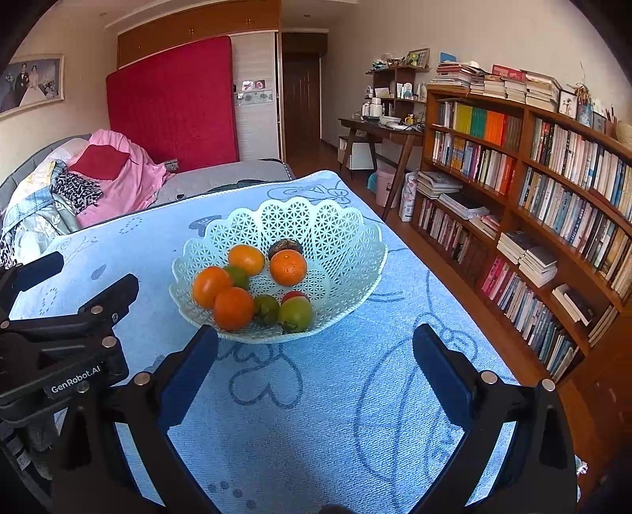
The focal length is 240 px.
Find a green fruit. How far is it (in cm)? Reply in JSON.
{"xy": [295, 313], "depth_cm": 18.4}
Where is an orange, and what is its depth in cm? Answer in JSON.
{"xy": [288, 266], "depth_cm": 24.3}
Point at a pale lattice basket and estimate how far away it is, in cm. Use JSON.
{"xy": [345, 250], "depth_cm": 27.6}
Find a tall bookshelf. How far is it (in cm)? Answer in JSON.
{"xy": [468, 270], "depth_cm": 130.7}
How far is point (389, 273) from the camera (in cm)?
28.3
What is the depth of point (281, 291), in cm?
25.6
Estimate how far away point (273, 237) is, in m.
0.317
